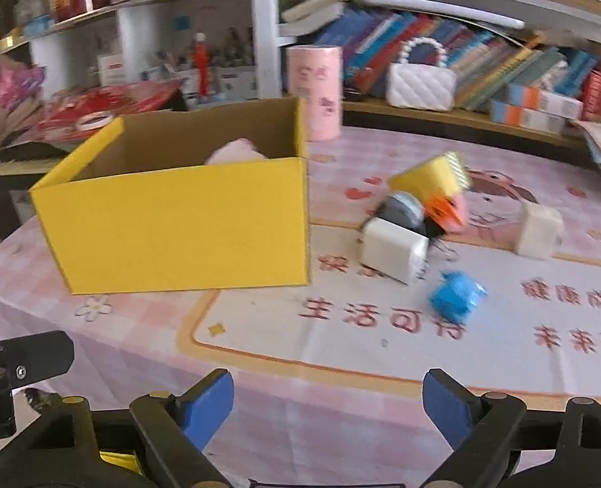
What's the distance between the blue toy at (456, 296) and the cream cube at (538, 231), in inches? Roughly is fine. 6
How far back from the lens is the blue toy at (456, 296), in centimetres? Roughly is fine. 30
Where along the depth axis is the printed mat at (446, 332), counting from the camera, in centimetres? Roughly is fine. 29
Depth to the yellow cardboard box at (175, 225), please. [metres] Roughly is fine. 0.31
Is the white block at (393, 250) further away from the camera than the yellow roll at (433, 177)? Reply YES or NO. NO.
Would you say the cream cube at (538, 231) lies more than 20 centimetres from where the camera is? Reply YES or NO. YES.
